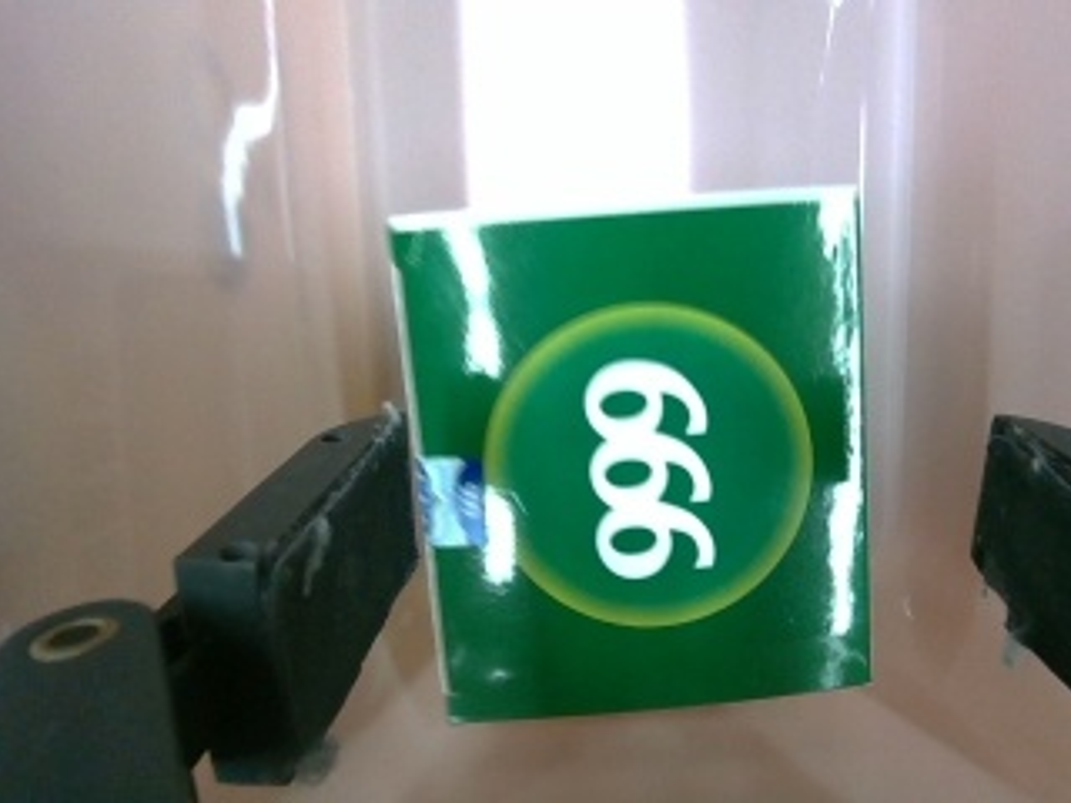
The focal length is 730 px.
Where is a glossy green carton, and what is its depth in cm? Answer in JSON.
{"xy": [630, 339], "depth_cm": 12.7}
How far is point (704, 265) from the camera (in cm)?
12.6
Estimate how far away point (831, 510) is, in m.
0.133
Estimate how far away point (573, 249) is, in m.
0.125
